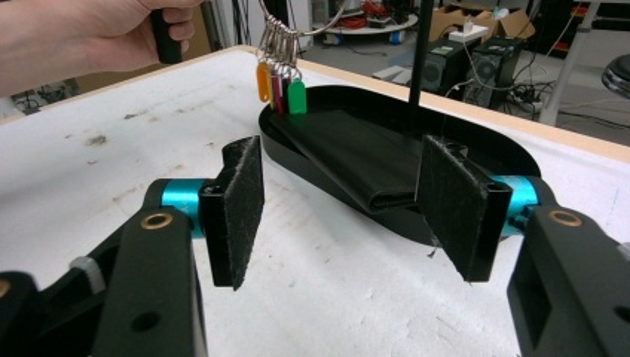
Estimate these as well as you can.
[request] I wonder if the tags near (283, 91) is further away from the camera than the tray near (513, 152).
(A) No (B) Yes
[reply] (B) Yes
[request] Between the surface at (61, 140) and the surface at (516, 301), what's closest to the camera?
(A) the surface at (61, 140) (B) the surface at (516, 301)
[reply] (B) the surface at (516, 301)
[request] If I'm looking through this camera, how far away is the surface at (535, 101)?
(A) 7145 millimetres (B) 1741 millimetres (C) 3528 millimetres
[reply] (B) 1741 millimetres
